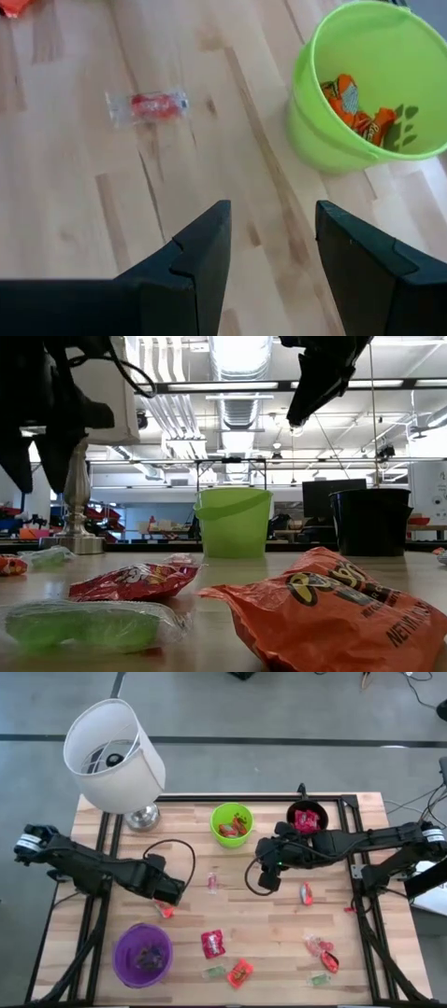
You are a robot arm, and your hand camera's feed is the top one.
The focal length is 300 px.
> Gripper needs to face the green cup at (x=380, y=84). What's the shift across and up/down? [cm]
right by 12.8, up by 2.4
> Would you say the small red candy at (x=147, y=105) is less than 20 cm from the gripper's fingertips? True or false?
False
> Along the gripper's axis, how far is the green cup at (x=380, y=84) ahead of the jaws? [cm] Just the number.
24.5
